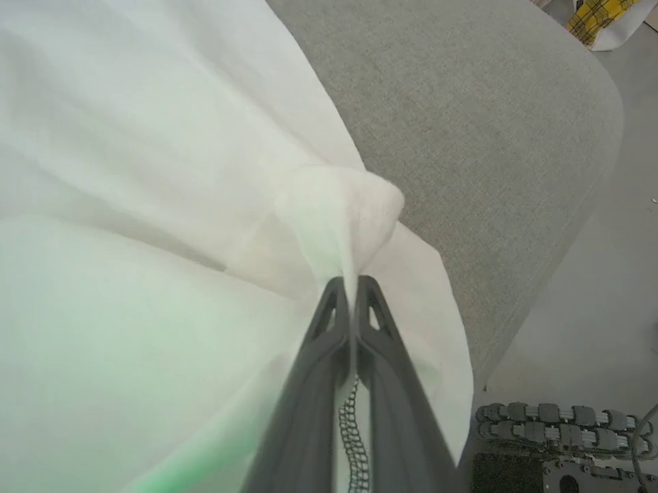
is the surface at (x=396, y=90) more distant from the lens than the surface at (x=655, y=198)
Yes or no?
No
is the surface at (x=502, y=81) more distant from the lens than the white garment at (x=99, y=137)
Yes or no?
Yes
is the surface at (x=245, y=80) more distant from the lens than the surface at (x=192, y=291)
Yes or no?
Yes
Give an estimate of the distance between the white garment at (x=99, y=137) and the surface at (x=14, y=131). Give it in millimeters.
The direct distance between the white garment at (x=99, y=137) and the surface at (x=14, y=131) works out to 34 millimetres.
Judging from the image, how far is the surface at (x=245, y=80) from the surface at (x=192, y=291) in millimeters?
Going straight from the surface at (x=245, y=80) to the surface at (x=192, y=291) covers 120 millimetres.
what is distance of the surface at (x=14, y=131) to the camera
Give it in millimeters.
Seen from the camera, the surface at (x=14, y=131) lies at a depth of 157 millimetres.
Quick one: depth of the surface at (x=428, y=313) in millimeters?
The picture puts the surface at (x=428, y=313) at a depth of 155 millimetres.
